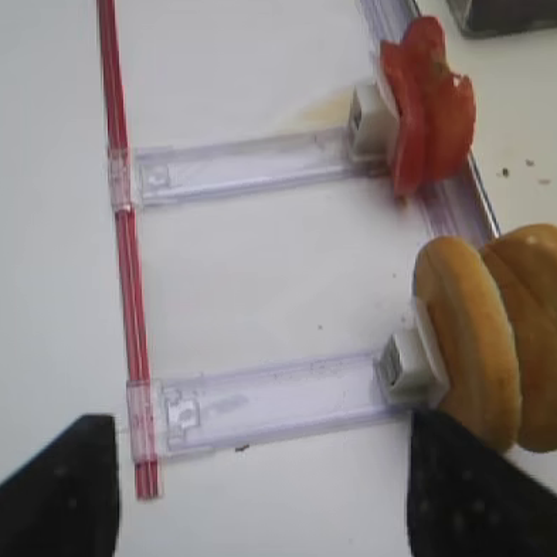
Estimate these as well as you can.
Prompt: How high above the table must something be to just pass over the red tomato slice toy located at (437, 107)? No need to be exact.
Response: 6cm

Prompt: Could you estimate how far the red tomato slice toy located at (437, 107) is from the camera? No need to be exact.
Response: 33cm

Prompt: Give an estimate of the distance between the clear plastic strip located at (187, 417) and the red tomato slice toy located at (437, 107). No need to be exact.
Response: 19cm

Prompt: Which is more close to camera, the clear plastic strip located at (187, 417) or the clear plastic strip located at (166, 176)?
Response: the clear plastic strip located at (187, 417)

